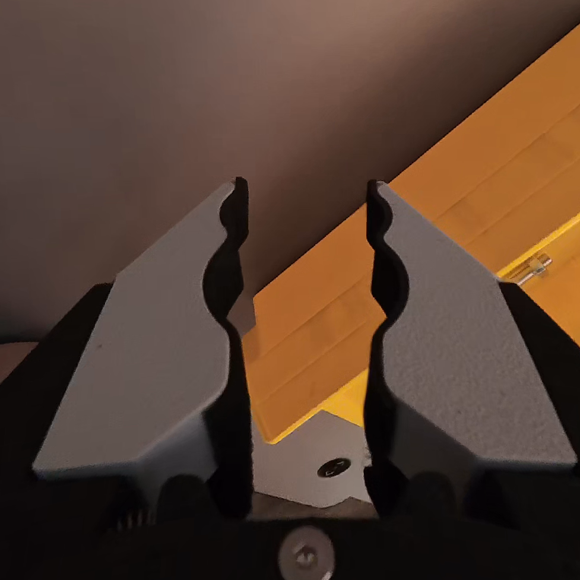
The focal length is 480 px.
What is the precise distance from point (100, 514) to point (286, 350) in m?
0.20

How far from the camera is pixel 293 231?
0.925 ft

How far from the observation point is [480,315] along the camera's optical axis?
84 mm

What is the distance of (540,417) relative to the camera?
6.9cm

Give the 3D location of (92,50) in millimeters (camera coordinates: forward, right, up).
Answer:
(187, -80, 99)

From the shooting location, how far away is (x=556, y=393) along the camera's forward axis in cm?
7.2

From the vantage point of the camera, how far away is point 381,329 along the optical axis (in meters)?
0.09

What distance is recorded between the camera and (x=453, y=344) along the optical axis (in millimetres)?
80

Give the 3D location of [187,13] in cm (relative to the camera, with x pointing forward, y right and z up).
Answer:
(18.5, -4.2, 11.5)

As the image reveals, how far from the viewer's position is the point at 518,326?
0.08 metres

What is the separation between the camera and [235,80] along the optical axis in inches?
8.22

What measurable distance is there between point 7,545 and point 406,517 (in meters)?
0.04

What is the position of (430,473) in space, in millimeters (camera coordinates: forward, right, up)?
(63, 18, -22)

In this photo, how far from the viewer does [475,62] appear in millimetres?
230
